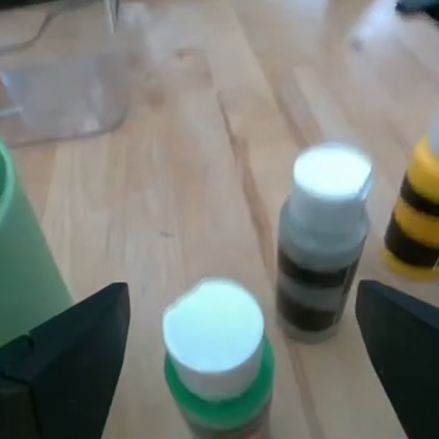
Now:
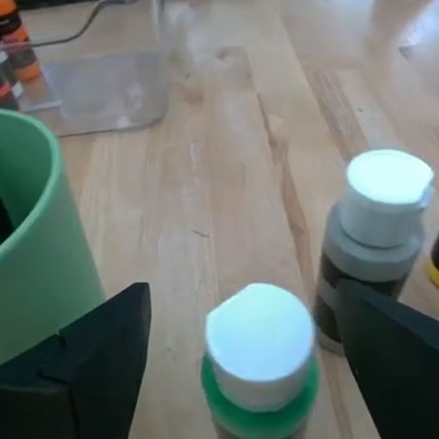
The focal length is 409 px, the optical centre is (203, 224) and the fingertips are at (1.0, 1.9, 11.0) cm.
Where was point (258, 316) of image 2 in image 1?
[211, 311]
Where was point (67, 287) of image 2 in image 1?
[30, 293]
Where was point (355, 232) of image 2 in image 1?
[304, 225]
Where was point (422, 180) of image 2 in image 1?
[361, 174]
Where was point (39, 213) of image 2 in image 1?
out of view
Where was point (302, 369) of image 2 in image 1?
[256, 357]
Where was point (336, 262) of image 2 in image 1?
[290, 254]
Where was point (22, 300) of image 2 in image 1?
out of view
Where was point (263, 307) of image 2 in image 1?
[215, 303]
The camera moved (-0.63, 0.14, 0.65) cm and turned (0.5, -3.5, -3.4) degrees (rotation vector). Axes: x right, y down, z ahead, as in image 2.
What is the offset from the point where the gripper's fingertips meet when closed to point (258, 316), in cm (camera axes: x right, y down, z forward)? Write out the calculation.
Match in image 1: (211, 311)
Lens distortion: small
Corrected for the turn = (211, 311) rotated by (-0.5, 3.5, 3.4) degrees = (231, 316)
Shift in x = 231 - 258 = -27 px
Pixels from centre = 231 - 203 = 28 px
Depth = (focal length * move right - pixels from centre * move ahead) / shift = (409 * (-0.63) - 28 * 0.65) / (-27) = (-257.67 - 18.2) / (-27) = -275.87 / (-27) = 10.2 cm
Right of the camera = (x - centre x) * depth / focal length = (258 - 203) * 10.2 / 409 = 1.4 cm
Down from the camera = (y - centre y) * depth / focal length = (316 - 224) * 10.2 / 409 = 2.3 cm
Offset = (right, down, depth) - fingertips = (1.4, 2.3, 10.2) - (1.0, 1.9, 11.0) = (0.4, 0.4, -0.8) cm
Would the fingertips close on that exact spot? yes
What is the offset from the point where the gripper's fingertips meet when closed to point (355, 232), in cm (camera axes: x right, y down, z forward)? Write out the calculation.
Match in image 1: (304, 225)
Lens distortion: small
Corrected for the turn = (304, 225) rotated by (-0.5, 3.5, 3.4) degrees = (331, 235)
Shift in x = 331 - 355 = -24 px
Pixels from centre = 331 - 203 = 128 px
Depth = (focal length * move right - pixels from centre * move ahead) / shift = (409 * (-0.63) - 128 * 0.65) / (-24) = (-257.67 - 83.2) / (-24) = -340.87 / (-24) = 14.2 cm
Right of the camera = (x - centre x) * depth / focal length = (355 - 203) * 14.2 / 409 = 5.3 cm
Down from the camera = (y - centre y) * depth / focal length = (232 - 224) * 14.2 / 409 = 0.3 cm
Offset = (right, down, depth) - fingertips = (5.3, 0.3, 14.2) - (1.0, 1.9, 11.0) = (4.3, -1.6, 3.2) cm
Would the fingertips close on that exact spot? no
